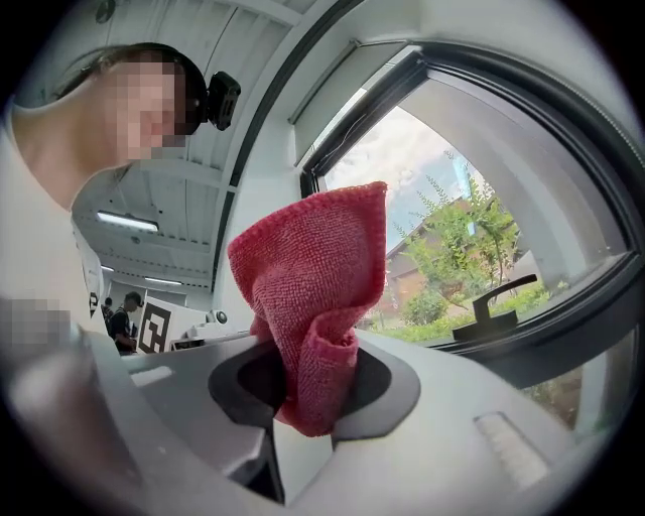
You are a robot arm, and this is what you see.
cloth position in the image	(312, 292)
